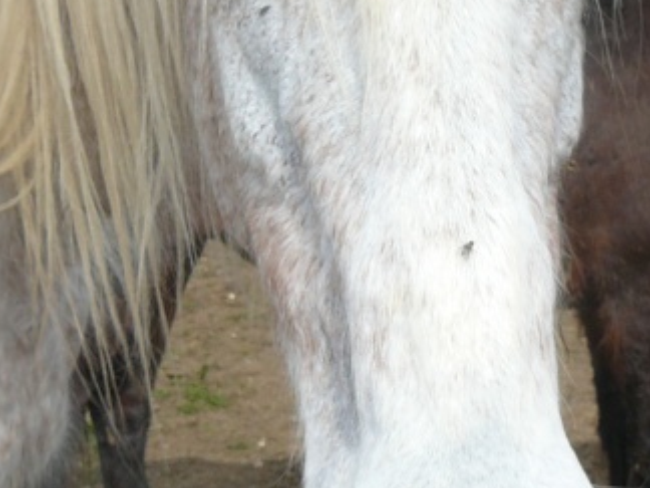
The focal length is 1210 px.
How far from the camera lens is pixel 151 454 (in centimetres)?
569

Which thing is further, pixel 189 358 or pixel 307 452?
pixel 189 358

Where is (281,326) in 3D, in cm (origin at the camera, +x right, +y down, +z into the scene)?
(-5, 10, 144)

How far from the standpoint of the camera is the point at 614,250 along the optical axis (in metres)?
4.26

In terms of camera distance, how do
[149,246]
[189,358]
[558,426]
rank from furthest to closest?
[189,358]
[149,246]
[558,426]

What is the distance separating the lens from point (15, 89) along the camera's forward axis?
163 cm

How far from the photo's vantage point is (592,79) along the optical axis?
4.38m

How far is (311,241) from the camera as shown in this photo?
4.41ft

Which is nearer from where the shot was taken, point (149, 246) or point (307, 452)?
point (307, 452)

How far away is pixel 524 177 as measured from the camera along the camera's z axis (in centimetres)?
125

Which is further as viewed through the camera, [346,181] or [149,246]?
[149,246]

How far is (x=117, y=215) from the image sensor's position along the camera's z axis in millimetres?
1678

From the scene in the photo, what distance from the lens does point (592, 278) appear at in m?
4.28

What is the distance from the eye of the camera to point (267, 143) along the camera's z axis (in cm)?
138

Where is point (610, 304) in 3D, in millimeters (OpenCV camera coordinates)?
(1024, 216, 4272)

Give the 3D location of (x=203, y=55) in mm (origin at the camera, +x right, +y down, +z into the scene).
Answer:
(-148, -232, 1508)

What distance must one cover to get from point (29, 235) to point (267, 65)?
1.66 ft

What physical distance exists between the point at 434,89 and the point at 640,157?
10.7 ft

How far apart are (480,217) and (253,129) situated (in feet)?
1.15

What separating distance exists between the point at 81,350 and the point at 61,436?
157 millimetres

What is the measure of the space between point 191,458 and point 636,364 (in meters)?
2.29

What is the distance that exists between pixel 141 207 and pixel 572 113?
603mm

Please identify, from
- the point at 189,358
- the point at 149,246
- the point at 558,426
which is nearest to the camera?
the point at 558,426
